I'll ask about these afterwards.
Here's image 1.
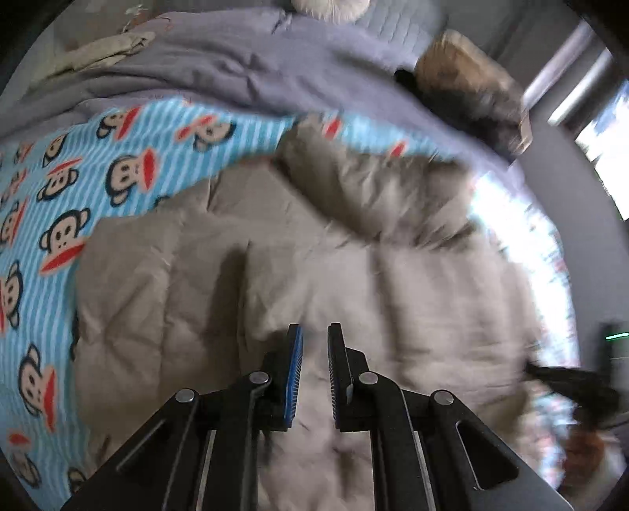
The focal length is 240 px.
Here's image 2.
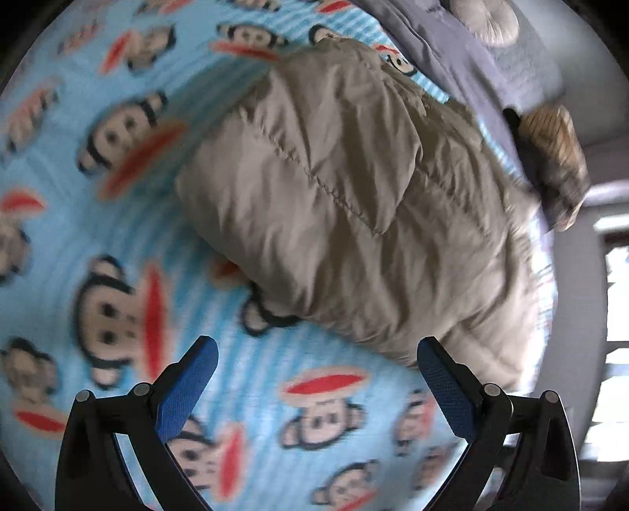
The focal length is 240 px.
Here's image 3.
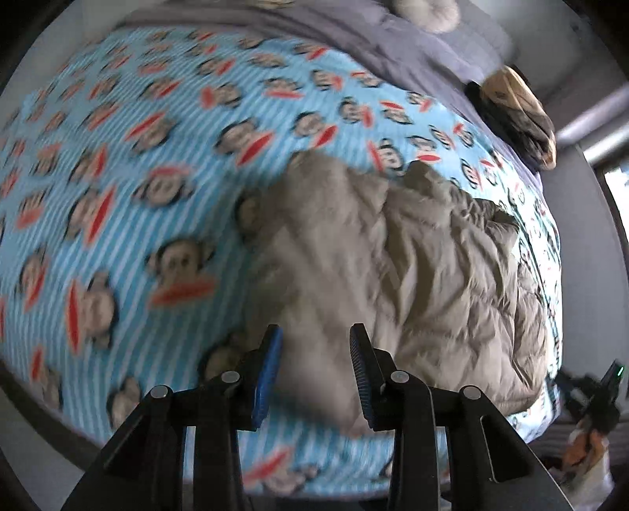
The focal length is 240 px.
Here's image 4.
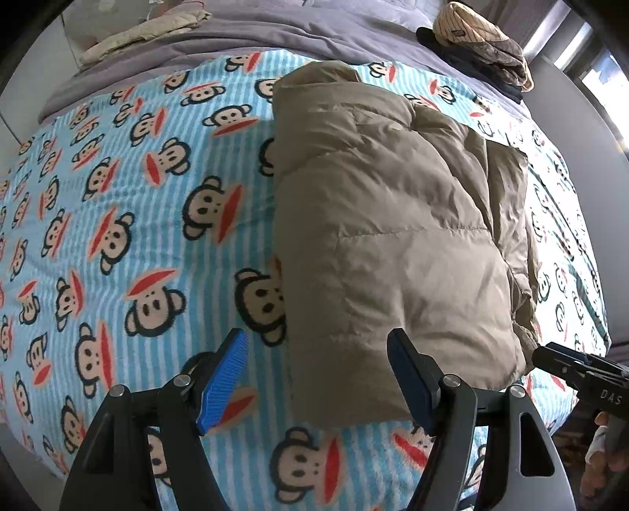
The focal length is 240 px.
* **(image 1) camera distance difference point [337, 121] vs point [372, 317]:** 16 cm.
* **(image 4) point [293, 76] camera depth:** 21 cm.
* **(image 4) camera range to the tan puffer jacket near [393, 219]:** 15 cm.
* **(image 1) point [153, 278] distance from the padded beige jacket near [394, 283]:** 17 cm.
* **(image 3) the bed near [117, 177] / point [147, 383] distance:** 24 cm.
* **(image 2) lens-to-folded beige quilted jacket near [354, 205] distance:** 14 cm.
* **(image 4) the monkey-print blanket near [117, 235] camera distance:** 22 cm.
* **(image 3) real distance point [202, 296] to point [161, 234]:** 8 cm.
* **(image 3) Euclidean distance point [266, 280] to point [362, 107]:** 41 cm.
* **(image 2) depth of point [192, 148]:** 13 cm.
